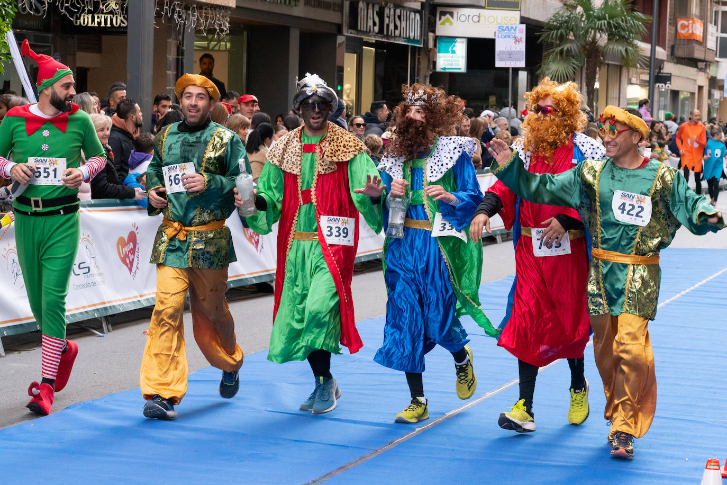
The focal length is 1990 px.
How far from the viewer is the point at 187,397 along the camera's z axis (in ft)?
39.3

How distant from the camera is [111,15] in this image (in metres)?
30.2

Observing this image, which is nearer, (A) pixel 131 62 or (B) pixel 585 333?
(B) pixel 585 333

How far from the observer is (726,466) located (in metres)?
9.05

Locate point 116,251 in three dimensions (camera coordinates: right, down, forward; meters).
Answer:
(-1.98, 0.07, 15.98)

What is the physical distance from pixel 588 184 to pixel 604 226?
23 centimetres

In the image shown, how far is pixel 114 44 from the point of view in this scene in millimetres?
32375

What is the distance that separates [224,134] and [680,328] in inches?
265

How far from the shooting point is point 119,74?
33094 mm

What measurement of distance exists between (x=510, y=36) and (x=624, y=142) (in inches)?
862

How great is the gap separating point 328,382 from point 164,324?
109 centimetres

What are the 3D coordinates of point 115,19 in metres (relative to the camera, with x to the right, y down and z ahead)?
(-3.78, -3.40, 30.34)

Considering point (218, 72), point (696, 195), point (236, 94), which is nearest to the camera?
point (696, 195)

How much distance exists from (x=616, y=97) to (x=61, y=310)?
67041mm

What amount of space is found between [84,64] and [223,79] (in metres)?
5.99

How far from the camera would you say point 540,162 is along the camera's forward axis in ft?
35.4

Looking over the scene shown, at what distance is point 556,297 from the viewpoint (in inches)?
420

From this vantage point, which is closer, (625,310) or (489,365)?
(625,310)

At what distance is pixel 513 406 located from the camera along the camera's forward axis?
36.3 feet

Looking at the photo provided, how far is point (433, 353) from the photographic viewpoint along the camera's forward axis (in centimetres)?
1487

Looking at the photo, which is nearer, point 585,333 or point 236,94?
point 585,333

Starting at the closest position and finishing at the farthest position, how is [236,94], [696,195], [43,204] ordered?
1. [696,195]
2. [43,204]
3. [236,94]

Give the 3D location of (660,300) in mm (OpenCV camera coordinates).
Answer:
(2952, 576, 19781)
